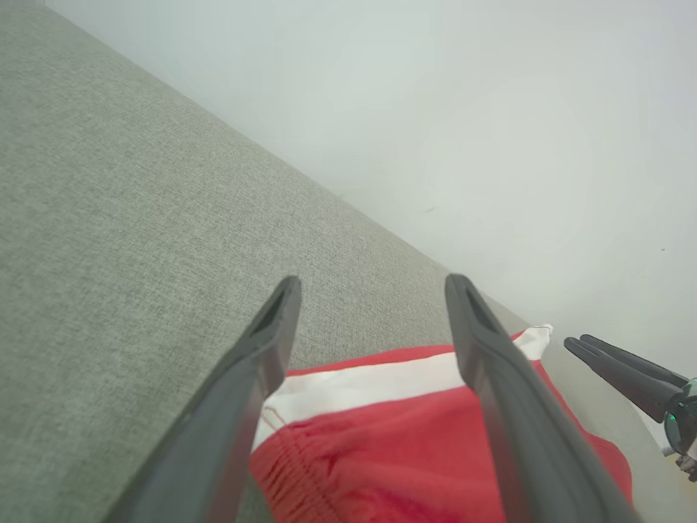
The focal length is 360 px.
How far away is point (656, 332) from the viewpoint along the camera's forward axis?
680 mm

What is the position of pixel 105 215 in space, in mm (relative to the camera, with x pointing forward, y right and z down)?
(158, -106, -20)

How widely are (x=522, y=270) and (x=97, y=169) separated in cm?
59.6

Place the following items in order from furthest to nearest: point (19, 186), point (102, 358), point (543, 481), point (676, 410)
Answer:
point (676, 410) > point (19, 186) > point (102, 358) > point (543, 481)

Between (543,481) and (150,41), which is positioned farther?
(150,41)

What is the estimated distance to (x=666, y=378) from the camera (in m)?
0.255

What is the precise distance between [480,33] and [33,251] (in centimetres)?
45.8

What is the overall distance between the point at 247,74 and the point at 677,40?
52.1 centimetres

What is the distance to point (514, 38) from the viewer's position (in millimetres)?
400

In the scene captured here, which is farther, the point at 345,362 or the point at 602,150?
the point at 602,150

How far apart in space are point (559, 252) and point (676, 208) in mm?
189

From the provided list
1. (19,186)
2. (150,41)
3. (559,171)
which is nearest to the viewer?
(19,186)

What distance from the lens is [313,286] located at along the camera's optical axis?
0.701 feet

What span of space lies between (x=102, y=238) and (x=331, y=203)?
0.197 meters

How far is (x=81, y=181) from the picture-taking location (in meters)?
0.163

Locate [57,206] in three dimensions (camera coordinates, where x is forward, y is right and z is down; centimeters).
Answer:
(14.7, -11.8, -2.2)

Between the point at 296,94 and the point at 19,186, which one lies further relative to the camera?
the point at 296,94

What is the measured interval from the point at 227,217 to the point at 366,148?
31.0 cm

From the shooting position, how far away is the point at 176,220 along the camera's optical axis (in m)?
0.182

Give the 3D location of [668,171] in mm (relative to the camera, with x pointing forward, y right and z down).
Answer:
(484, 475, -135)

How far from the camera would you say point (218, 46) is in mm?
410

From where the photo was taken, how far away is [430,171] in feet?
1.612

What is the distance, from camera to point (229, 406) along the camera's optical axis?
0.218 feet
